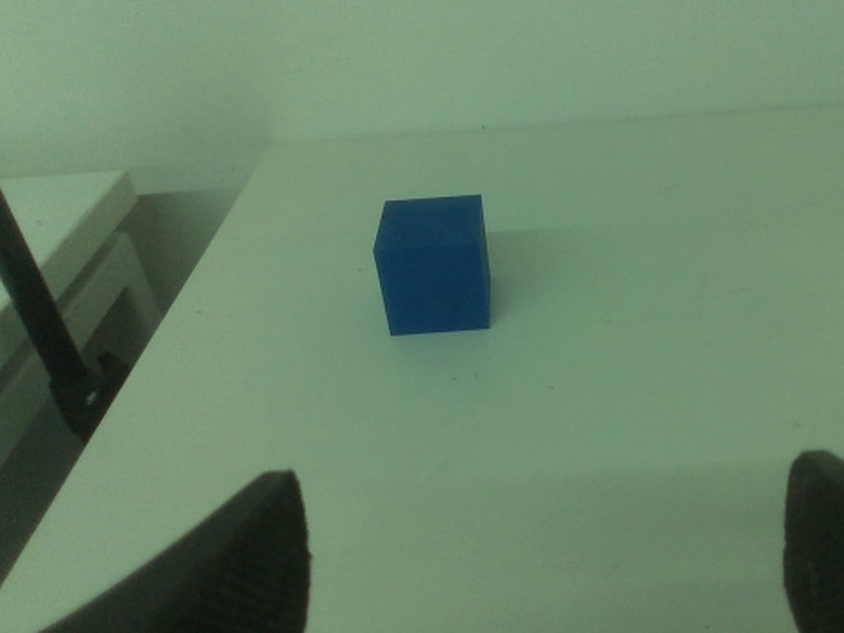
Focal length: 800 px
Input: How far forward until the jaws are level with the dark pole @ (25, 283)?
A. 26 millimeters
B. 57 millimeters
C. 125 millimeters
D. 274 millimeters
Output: D
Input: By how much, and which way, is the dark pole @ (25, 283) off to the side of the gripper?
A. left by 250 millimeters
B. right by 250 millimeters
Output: A
